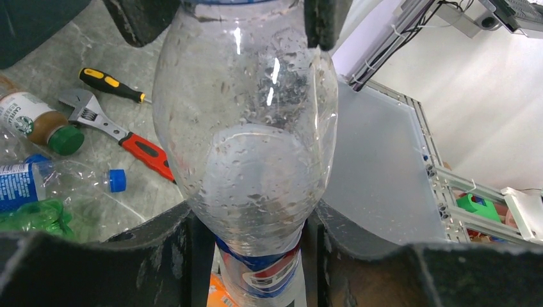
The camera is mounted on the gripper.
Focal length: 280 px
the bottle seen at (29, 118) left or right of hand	left
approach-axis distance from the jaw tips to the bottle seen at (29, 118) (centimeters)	17
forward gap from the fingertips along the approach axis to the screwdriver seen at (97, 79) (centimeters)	30
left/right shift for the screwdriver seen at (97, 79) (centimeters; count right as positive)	-28
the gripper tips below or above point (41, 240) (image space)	above
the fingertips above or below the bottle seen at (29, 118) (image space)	below
